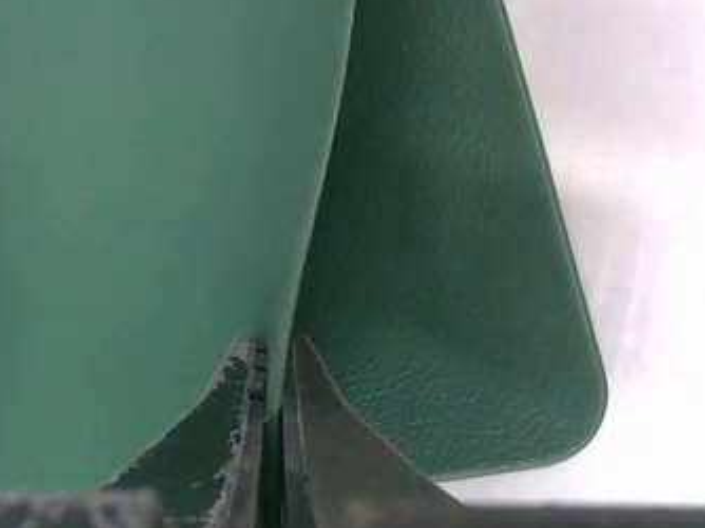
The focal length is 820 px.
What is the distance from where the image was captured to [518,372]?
0.491 feet

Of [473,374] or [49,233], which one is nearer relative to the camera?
[473,374]

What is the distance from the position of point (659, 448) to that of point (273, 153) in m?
0.09

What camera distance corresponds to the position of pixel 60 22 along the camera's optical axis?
177 mm

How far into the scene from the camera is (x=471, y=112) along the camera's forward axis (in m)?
0.15

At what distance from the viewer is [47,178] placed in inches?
7.17

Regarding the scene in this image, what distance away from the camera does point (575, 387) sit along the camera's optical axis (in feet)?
0.49

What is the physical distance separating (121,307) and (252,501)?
0.11 metres

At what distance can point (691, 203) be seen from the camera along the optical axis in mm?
143

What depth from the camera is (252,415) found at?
0.10m

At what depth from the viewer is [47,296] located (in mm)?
186

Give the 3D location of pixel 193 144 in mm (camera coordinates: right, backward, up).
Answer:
(-33, -167, 25)

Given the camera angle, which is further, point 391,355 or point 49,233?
point 49,233

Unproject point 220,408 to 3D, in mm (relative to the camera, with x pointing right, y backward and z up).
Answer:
(-17, -106, -19)

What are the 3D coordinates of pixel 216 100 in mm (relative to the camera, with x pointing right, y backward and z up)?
(-28, -164, 33)

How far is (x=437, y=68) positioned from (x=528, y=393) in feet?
0.20

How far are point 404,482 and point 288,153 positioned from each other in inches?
3.45

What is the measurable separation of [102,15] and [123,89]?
0.056 ft

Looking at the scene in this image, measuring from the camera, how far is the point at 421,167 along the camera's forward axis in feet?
0.49

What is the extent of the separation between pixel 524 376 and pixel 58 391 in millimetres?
107
